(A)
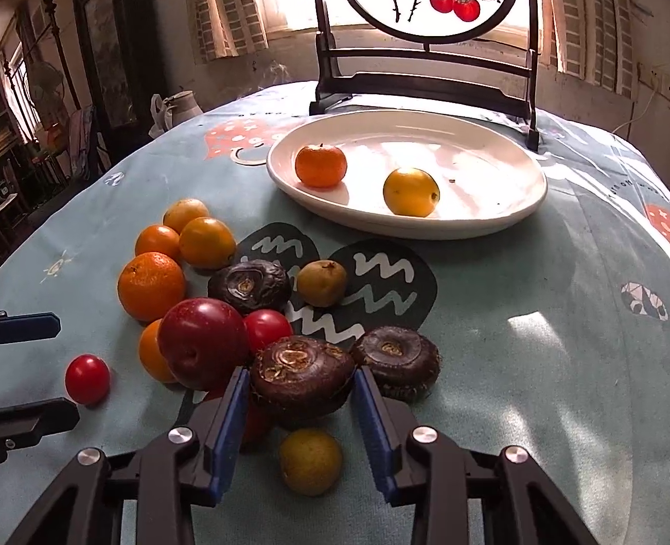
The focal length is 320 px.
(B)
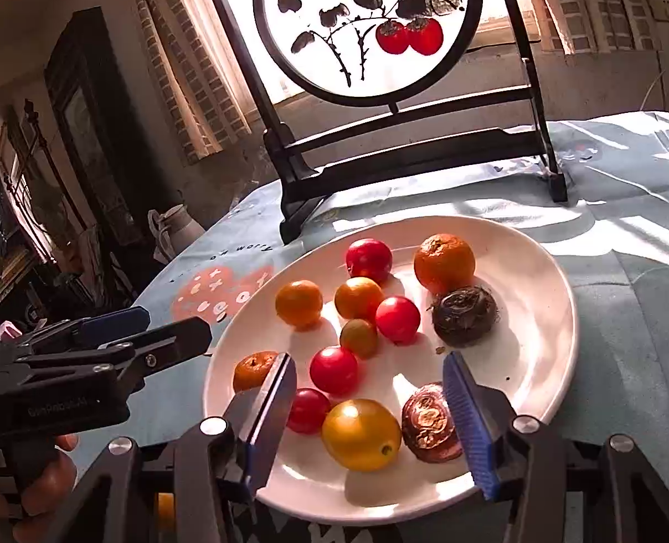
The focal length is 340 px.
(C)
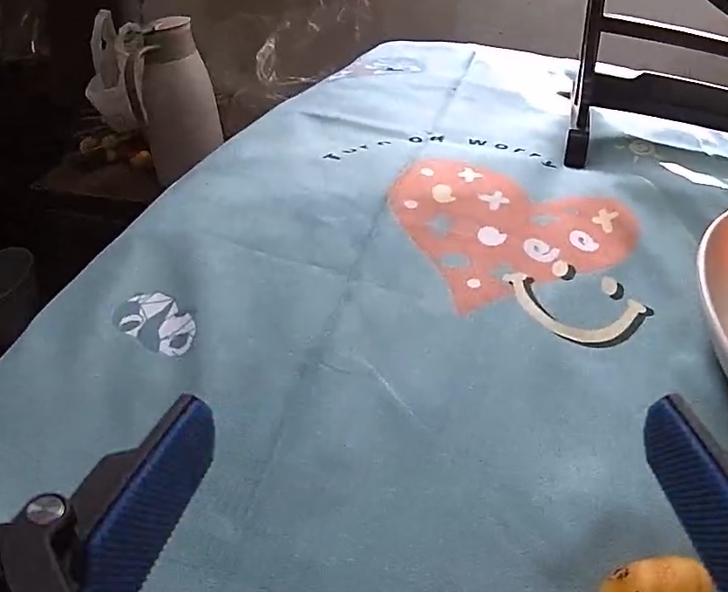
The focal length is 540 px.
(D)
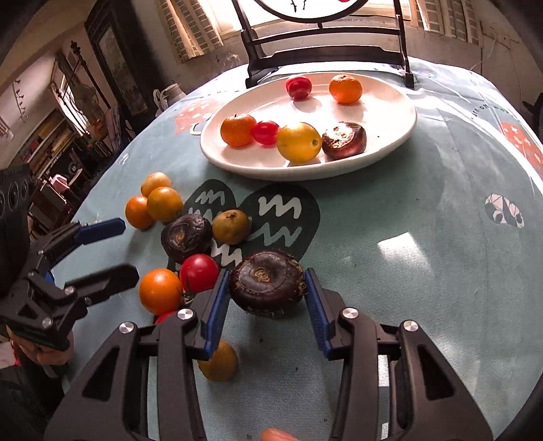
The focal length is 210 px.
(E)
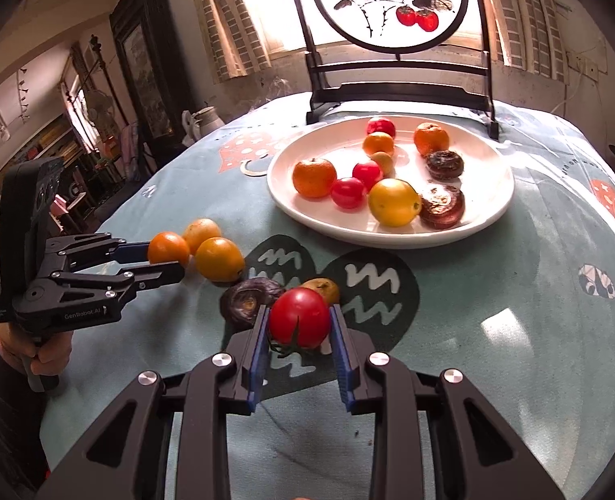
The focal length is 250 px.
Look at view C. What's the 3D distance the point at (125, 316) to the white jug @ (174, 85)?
It comes to 67.7 cm.
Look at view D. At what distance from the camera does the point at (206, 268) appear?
It's about 13.4 cm away.
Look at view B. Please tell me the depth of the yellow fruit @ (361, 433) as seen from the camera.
It's roughly 14.2 cm from the lens.
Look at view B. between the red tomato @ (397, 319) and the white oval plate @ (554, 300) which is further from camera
I'd go with the red tomato.
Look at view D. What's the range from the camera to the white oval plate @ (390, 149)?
Somewhere near 13.2 cm.
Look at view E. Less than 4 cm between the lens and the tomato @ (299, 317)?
no
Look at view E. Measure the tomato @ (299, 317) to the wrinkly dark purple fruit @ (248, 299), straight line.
~6.7 cm
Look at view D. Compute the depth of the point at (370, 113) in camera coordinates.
Its depth is about 20.9 cm.
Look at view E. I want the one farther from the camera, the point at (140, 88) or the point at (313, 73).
Probably the point at (140, 88).
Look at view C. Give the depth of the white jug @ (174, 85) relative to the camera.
Estimated at 80.0 cm.
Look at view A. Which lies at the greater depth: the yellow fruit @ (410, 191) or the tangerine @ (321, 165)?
It would be the tangerine.
